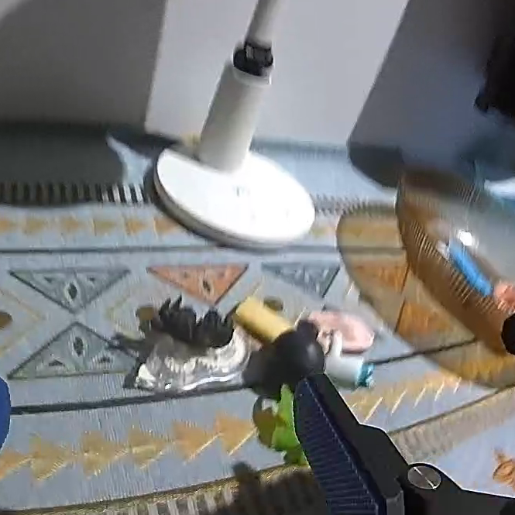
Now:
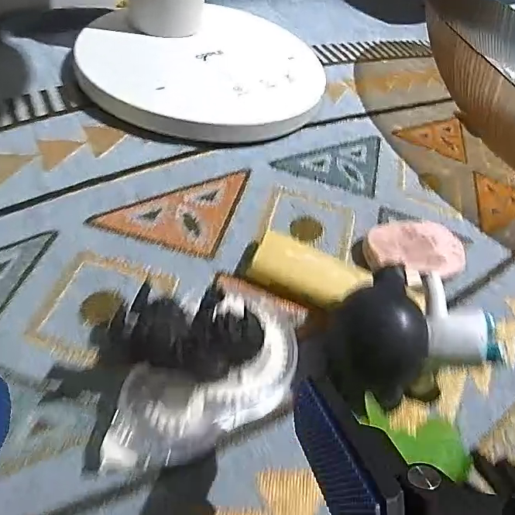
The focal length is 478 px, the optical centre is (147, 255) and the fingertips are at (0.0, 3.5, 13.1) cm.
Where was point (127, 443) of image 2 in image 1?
[152, 372]
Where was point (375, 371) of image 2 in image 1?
[289, 371]
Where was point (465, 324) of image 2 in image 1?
[349, 362]
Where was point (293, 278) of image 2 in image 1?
[257, 322]
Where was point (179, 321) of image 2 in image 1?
[193, 317]
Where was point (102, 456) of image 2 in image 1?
[136, 377]
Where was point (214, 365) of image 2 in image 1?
[204, 341]
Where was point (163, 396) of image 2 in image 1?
[175, 354]
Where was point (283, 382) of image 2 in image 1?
[238, 370]
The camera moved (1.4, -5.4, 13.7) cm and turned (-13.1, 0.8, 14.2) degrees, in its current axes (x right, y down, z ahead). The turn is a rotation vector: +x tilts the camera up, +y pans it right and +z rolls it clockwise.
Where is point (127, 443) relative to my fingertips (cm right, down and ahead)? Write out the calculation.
In image 1: (152, 372)
Lens distortion: large, but it mostly cancels out here
With the camera's turn undone = (152, 372) rotated by (13.1, -0.8, -14.2) degrees = (160, 258)
Shift in y = 258 - 443 = -185 px
Pixels from centre = 258 - 255 = 3 px
Depth = (focal length * move down - pixels from centre * move ahead) / shift = (478 * (-5.4) - 3 * 13.7) / (-185) = (-2581.2 - 41.1) / (-185) = -2622.3 / (-185) = 14.2 cm
Right of the camera ≈ -0.6 cm
Down from the camera ≈ 5.9 cm
From the fingertips = (right, down, depth) - fingertips = (-0.6, 5.9, 14.2) - (0.0, 3.5, 13.1) = (-0.6, 2.4, 1.1) cm
If I closed now, would that point be between the fingertips? no
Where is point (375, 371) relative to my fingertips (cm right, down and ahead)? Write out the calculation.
In image 1: (289, 371)
Lens distortion: large, but it mostly cancels out here
With the camera's turn undone = (289, 371) rotated by (13.1, -0.8, -14.2) degrees = (289, 224)
Shift in y = 224 - 371 = -147 px
Pixels from centre = 224 - 255 = -31 px
Depth = (focal length * move down - pixels from centre * move ahead) / shift = (478 * (-5.4) - (-31) * 13.7) / (-147) = (-2581.2 - (-424.7)) / (-147) = -2156.5 / (-147) = 14.7 cm
Right of the camera ≈ 7.8 cm
Down from the camera ≈ 4.0 cm
From the fingertips = (right, down, depth) - fingertips = (7.8, 4.0, 14.7) - (0.0, 3.5, 13.1) = (7.8, 0.5, 1.6) cm
If I closed now, would that point be between the fingertips? no
